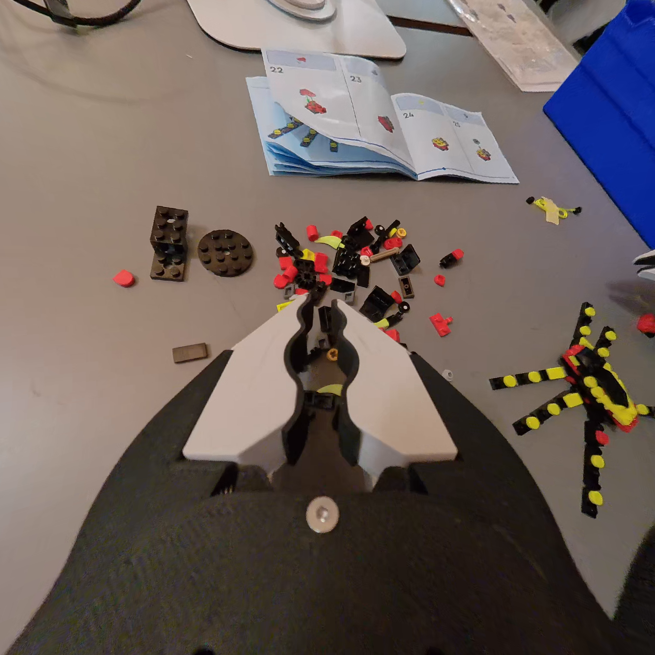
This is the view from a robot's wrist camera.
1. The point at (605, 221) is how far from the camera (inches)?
12.5 in.
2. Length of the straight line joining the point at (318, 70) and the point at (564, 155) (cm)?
Somewhere around 33.0 cm.
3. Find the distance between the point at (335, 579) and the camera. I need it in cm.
Its depth is about 4.3 cm.
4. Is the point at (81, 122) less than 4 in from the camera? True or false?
false
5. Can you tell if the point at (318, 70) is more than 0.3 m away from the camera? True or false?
false
